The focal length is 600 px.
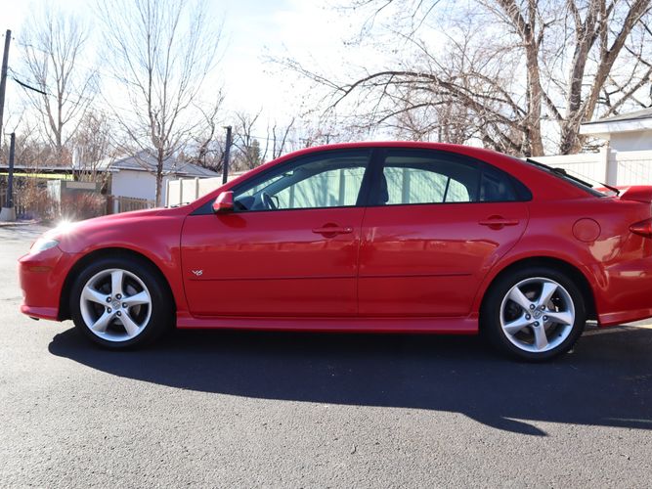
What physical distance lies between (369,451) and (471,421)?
70 cm

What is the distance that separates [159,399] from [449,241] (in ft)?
7.14

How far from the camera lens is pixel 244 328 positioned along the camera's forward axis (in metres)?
4.38

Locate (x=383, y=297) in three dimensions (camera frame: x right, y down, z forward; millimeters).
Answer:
(413, 381, 4276)

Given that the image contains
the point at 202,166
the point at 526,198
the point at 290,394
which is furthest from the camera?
the point at 202,166

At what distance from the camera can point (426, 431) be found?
3.11 meters

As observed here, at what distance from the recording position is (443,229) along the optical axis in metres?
4.22

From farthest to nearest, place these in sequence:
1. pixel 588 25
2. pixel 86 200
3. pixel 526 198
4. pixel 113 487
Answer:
1. pixel 86 200
2. pixel 588 25
3. pixel 526 198
4. pixel 113 487

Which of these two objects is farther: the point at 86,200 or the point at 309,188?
the point at 86,200

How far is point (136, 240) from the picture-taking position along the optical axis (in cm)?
440

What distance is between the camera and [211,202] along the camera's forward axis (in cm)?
448

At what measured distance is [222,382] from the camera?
3.87 meters

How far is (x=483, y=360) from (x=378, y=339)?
3.12ft

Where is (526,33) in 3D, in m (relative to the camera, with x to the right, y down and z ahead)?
(4.96, -5.22, 14.74)

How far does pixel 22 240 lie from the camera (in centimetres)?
1577

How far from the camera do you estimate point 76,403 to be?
3.45 metres

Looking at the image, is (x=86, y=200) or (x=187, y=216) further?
(x=86, y=200)

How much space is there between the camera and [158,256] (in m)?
4.38

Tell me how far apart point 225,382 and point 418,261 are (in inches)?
61.3

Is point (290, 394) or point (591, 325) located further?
point (591, 325)

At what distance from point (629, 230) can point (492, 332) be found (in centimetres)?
120

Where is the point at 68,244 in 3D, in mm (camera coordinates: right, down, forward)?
(-1926, 4, 4508)

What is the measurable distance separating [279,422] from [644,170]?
7.86m
